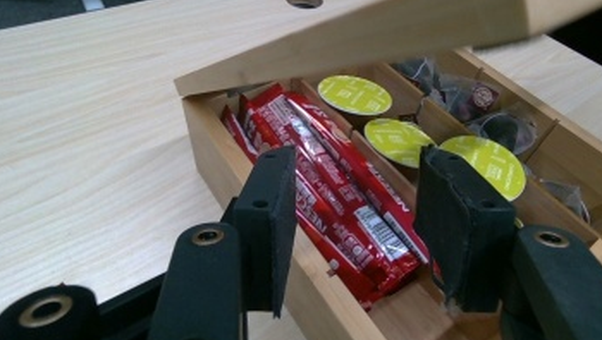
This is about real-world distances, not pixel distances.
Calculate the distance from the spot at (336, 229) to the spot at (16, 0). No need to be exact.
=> 202 cm
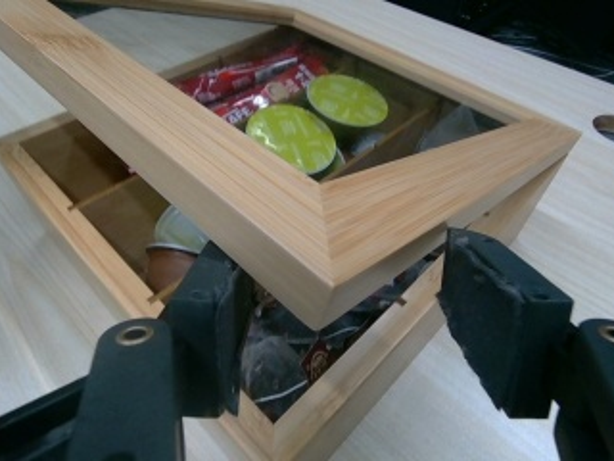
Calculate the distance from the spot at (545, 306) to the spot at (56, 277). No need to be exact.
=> 27 cm
